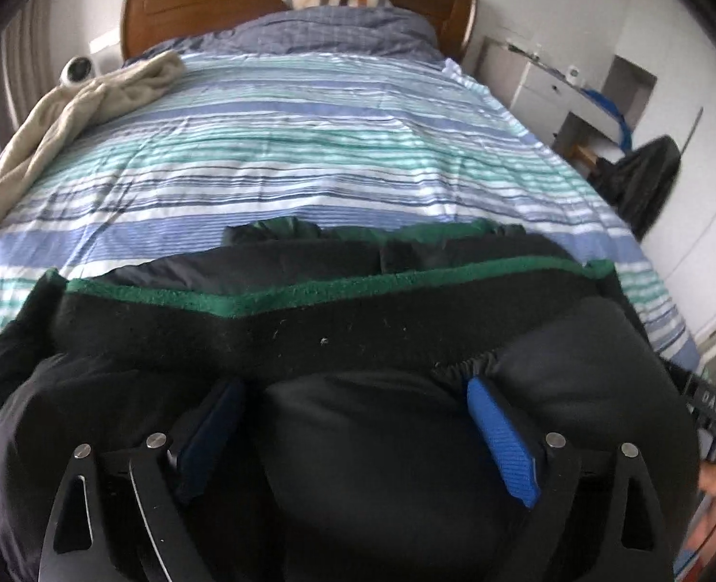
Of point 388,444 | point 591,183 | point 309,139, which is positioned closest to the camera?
point 388,444

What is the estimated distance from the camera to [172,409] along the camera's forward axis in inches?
3.66

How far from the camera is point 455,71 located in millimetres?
832

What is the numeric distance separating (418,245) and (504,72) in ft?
5.28

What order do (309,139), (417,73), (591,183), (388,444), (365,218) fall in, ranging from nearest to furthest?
(388,444), (365,218), (309,139), (417,73), (591,183)

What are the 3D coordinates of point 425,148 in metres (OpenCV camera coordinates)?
(0.088, -0.186, 0.349)

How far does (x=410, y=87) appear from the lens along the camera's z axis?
59.0 cm

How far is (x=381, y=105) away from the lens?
1.467 feet

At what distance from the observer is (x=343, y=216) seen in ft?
0.79

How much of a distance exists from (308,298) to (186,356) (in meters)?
0.06

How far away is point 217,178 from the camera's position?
0.770ft

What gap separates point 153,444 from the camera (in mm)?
60

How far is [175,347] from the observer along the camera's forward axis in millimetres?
109

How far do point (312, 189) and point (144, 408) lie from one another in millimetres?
223

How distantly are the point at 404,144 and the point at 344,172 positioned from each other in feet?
0.39

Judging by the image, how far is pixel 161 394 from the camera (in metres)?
0.10

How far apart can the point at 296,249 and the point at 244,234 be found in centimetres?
4.6

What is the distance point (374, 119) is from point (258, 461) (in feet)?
1.45

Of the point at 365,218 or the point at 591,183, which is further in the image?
the point at 591,183

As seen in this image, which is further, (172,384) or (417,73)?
(417,73)

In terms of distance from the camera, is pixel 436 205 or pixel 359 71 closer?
pixel 436 205

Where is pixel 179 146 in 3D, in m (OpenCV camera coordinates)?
(-0.201, -0.165, 0.261)

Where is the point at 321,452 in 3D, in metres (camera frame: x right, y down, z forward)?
(-0.013, 0.057, 0.093)
